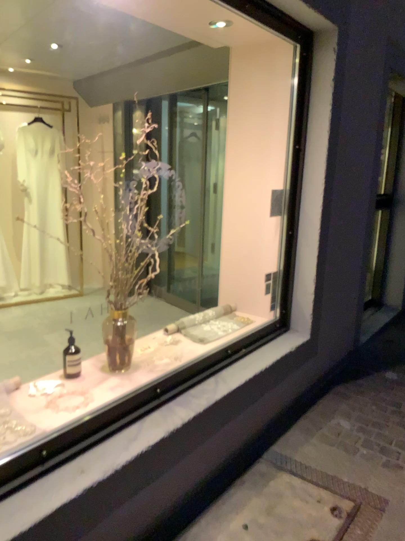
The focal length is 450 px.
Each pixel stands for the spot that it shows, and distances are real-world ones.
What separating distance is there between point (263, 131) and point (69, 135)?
260 cm

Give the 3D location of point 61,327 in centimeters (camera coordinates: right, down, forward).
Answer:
(-120, 54, 386)

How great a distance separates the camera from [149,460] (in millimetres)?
1634

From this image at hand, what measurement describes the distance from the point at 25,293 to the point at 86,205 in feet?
8.65

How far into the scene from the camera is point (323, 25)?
229 cm

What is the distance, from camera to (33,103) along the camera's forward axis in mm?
4273

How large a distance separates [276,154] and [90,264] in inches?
113

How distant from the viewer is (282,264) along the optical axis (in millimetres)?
2754

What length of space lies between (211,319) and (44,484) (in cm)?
145

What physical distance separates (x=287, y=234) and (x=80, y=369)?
142 cm

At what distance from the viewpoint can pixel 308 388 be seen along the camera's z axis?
281 cm

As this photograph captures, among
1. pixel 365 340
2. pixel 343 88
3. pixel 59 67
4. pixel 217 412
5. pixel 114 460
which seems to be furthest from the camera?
pixel 59 67

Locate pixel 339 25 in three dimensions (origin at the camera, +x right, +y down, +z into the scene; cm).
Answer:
(75, -130, 247)

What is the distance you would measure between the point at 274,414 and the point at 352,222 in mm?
1329

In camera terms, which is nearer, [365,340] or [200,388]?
[200,388]

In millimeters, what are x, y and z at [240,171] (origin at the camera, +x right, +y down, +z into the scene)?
(235, -565, 2742)

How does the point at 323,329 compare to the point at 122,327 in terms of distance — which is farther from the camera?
the point at 323,329

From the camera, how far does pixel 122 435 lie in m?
1.61

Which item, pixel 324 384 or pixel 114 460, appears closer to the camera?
pixel 114 460

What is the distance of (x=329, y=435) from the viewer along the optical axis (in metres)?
2.36

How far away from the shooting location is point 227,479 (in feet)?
6.47

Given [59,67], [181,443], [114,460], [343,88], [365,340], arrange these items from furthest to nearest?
[59,67] > [365,340] > [343,88] > [181,443] > [114,460]

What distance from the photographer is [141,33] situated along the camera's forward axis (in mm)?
2998
